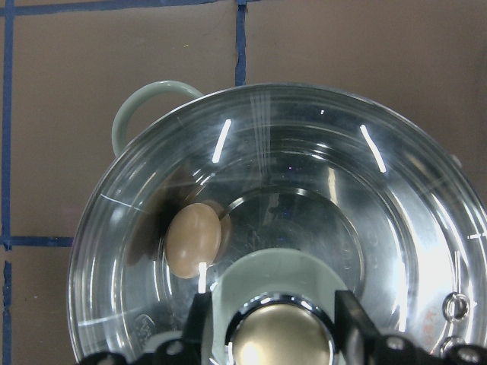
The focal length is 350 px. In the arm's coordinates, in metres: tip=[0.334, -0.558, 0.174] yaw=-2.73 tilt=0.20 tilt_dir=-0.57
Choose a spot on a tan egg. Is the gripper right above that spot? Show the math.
Tan egg: pixel (193, 236)
Where the gripper would land: (271, 312)
Gap right in the image ≈ -0.062 m
Gap up in the image ≈ 0.028 m
Image right, in the arm's axes = (cos(yaw), sin(yaw)) = (cos(-2.73), sin(-2.73)) = (-0.916, -0.400)
Image up, in the arm's axes = (-sin(yaw), cos(yaw)) = (0.400, -0.916)
Move = gap right * image right + gap up * image up = -0.062 * (-0.916, -0.400) + 0.028 * (0.400, -0.916) = (0.068, -0.001) m
Target = tip + move = (0.334, -0.558) + (0.068, -0.001) = (0.402, -0.559) m
Distance to move = sqrt(0.068^2 + (-0.001)^2) = 0.068 m
Lined up (within 0.02 m)? 0.068 >= 0.02, so no
